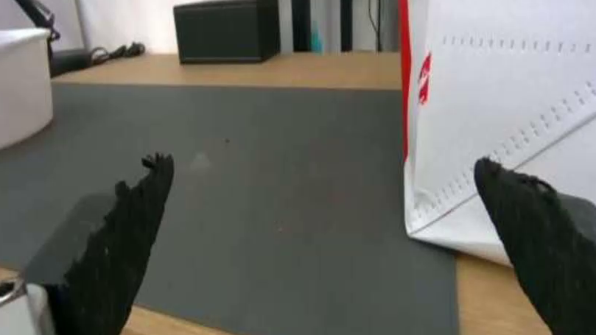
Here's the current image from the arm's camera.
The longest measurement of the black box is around 22.9 cm.
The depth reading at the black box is 74.3 cm.
